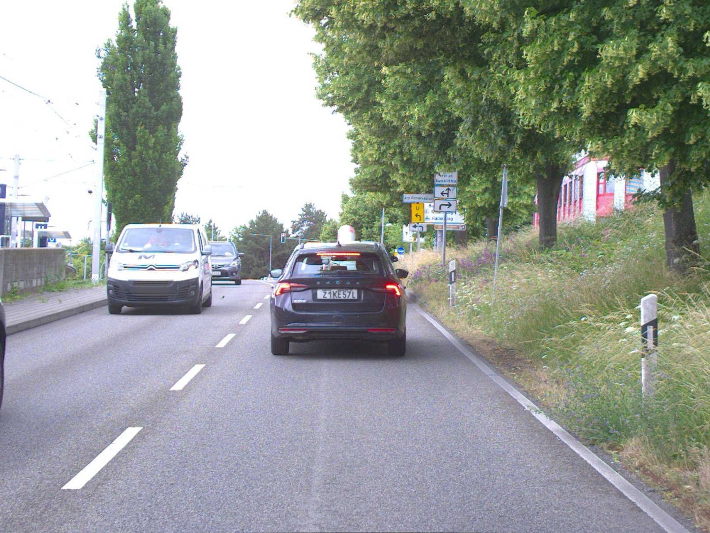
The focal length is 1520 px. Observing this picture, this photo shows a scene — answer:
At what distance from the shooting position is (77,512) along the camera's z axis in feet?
28.1

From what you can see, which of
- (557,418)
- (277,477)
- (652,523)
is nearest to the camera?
(652,523)

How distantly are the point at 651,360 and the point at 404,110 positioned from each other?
2230 centimetres

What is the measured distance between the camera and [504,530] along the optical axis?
821cm

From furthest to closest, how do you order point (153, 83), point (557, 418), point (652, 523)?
1. point (153, 83)
2. point (557, 418)
3. point (652, 523)

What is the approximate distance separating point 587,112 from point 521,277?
1352cm

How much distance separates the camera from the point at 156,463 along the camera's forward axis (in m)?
10.4

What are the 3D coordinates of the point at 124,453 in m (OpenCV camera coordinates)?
(-1.64, 1.32, 10.83)

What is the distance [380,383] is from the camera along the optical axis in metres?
16.2

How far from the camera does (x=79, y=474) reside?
1005 centimetres

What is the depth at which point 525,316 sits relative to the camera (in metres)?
24.0

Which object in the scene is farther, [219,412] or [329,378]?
[329,378]

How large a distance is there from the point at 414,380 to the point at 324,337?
2174mm

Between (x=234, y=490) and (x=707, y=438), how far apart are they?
3.58 metres

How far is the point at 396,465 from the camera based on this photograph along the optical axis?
10364 millimetres

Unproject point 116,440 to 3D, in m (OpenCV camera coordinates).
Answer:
(-1.84, 1.33, 11.72)

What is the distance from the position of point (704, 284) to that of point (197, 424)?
20.9 feet

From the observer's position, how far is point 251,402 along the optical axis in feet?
46.7

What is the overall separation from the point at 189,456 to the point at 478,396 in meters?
4.92

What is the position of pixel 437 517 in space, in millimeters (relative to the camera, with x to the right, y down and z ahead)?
(460, 1381, 8446)

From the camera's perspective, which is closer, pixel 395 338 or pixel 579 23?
pixel 579 23

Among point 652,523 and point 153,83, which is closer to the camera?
point 652,523

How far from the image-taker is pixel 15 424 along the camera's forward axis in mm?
12614
